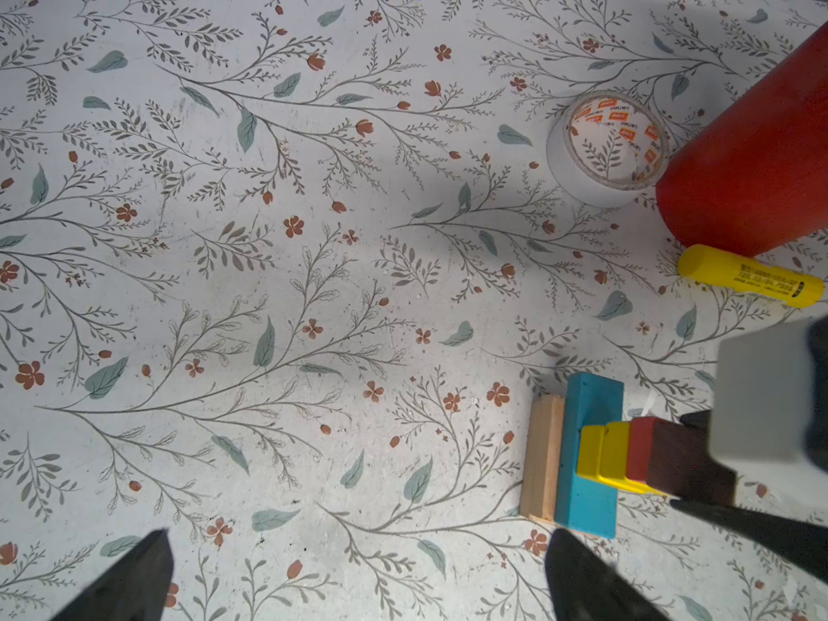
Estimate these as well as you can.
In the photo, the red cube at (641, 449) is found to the right of the gripper.
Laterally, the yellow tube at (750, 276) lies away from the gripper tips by 31 centimetres to the right.
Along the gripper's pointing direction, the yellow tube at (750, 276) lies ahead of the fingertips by 22 centimetres.
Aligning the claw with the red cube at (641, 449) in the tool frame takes 14 centimetres to the right and 4 centimetres down.
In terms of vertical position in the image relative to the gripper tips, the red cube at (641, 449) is further up.
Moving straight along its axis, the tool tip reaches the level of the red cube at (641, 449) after 8 centimetres.
